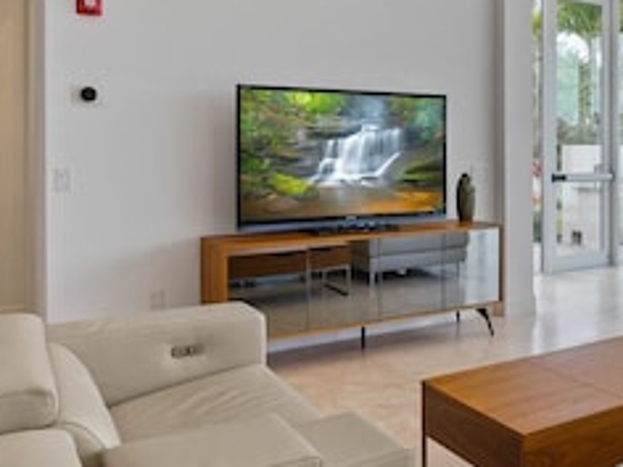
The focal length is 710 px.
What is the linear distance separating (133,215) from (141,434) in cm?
212

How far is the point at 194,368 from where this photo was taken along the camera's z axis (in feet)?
7.62

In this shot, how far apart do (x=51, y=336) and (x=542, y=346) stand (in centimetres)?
258

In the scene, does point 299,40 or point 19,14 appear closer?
point 299,40

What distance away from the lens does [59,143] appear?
12.3 ft

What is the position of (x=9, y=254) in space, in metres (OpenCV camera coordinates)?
(-1.81, 0.10, 5.16)

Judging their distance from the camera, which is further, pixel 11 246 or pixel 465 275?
pixel 11 246

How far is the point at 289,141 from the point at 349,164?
379mm

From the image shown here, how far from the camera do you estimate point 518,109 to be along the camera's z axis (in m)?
4.53

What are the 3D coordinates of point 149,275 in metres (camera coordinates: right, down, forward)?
(-0.76, 0.19, 3.98)

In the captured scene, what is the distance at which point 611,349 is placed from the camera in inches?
94.3

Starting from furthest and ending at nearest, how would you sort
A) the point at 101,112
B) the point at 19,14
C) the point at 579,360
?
1. the point at 19,14
2. the point at 101,112
3. the point at 579,360

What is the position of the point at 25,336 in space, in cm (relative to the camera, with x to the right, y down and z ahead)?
(-61, 22, 184)

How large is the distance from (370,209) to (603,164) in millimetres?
3169

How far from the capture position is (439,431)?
217 centimetres

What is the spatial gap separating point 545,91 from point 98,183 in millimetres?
3792

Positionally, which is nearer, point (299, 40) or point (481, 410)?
point (481, 410)

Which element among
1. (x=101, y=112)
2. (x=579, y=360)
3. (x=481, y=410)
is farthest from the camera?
(x=101, y=112)

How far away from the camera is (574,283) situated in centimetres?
554

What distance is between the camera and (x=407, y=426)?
2.91m

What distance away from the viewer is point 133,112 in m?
3.88

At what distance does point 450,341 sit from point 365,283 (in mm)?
635

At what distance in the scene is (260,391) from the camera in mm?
2090
